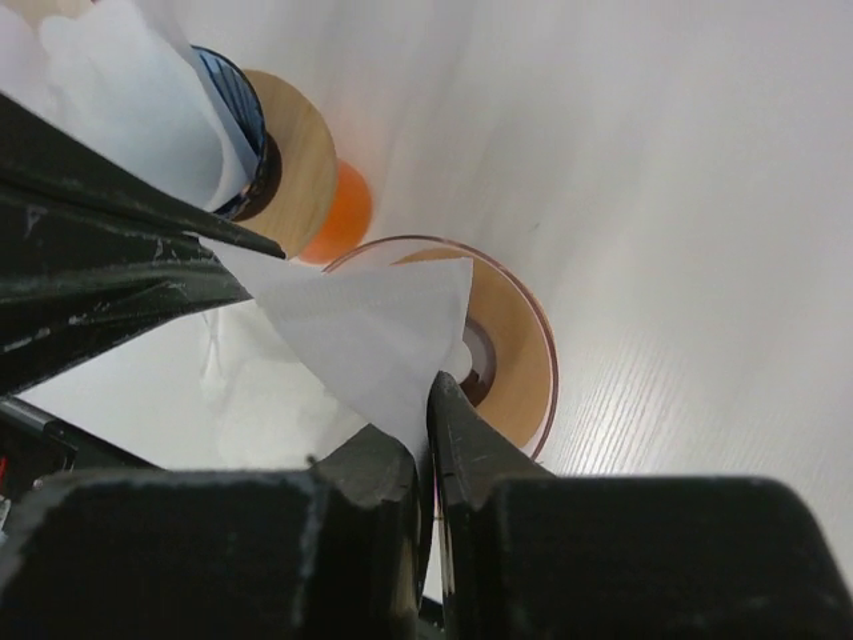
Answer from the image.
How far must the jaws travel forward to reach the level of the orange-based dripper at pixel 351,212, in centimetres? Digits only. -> 22.6
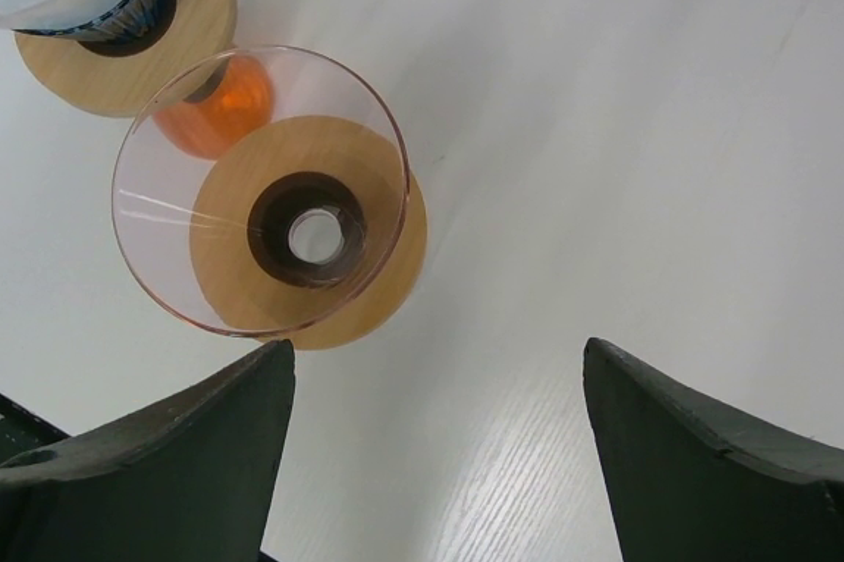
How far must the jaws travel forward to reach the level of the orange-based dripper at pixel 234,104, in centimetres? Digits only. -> 14.7
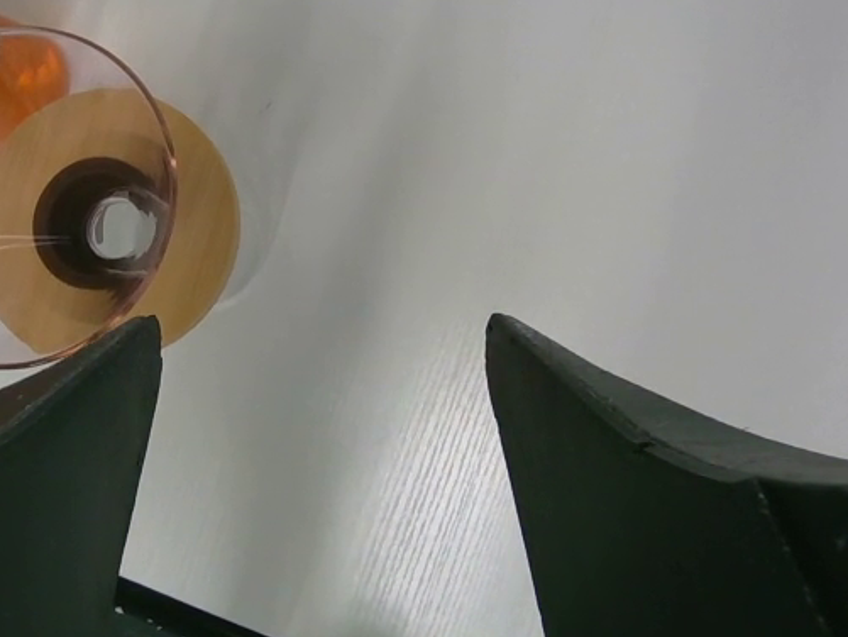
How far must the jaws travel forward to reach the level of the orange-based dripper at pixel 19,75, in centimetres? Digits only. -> 13.6
